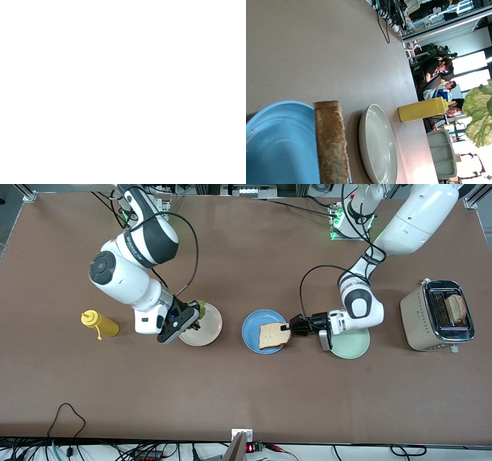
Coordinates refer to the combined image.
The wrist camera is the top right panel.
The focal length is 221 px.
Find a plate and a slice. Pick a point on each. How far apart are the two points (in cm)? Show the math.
Plate: pixel (268, 168), depth: about 21.9 cm
Slice: pixel (332, 151), depth: about 12.5 cm
Offset across the image: about 8.1 cm
Depth offset = 21.9 - 12.5 = 9.4 cm
Distance = sqrt(offset across the image^2 + depth offset^2) = sqrt(8.1^2 + 9.4^2) = 12.4 cm
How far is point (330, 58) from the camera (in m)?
0.42
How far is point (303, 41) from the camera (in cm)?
34.8
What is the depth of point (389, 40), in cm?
105.0
